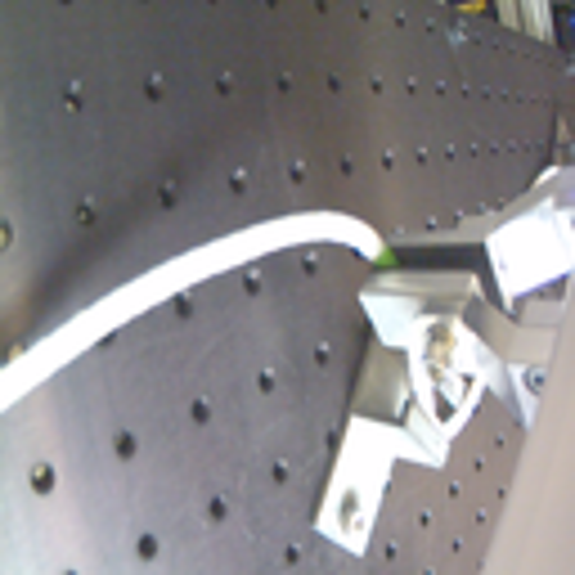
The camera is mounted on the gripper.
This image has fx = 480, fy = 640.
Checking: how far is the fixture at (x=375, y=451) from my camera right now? Roughly 18.4 centimetres
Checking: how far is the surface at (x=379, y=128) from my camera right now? Roughly 19.6 centimetres
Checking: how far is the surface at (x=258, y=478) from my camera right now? Roughly 15.5 centimetres
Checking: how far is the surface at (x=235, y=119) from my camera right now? Roughly 15.3 centimetres
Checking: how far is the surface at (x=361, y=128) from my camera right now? Roughly 18.9 centimetres
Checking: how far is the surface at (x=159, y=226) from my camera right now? Roughly 13.6 centimetres
